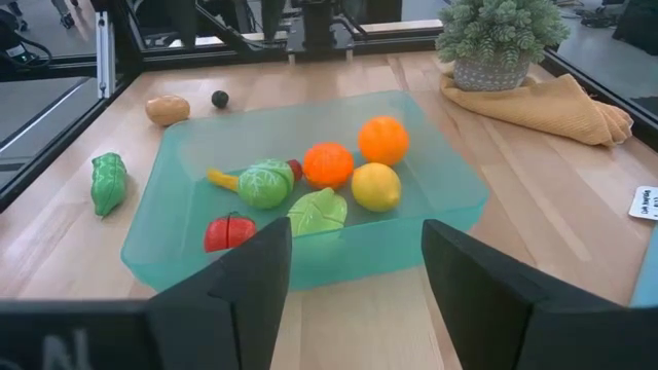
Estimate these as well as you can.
Fingertips: closer than 500 mm to the lemon? Reply YES or NO. YES.
Please tell me the depth of the translucent teal-green plastic container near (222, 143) as seen from the camera. Answer in a sentence. I'd estimate 361 mm.
Say whether the arm needs to shift left or right to align with the translucent teal-green plastic container. Tell me briefly. My answer: left.
Please find the distance between the tan cloth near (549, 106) and the gripper's fingertips. Answer in a sentence. The gap is 402 mm.
